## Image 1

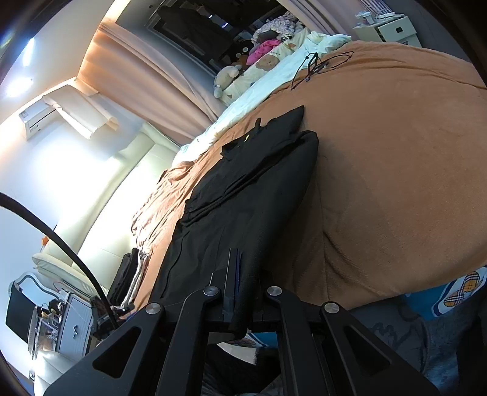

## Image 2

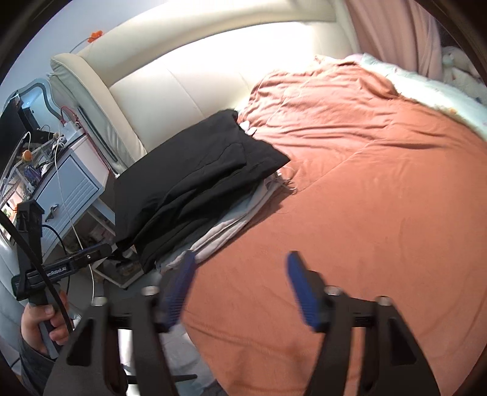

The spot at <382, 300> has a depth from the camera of 0.2 ft.
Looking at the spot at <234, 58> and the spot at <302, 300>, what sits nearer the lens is the spot at <302, 300>.
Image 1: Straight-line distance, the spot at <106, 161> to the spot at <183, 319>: 5.6 ft.
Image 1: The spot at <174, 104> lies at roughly 5.0 ft from the camera.
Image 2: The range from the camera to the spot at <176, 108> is 2.2 ft.
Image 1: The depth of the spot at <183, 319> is 0.2 ft.
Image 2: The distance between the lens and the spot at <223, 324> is 0.9 ft.
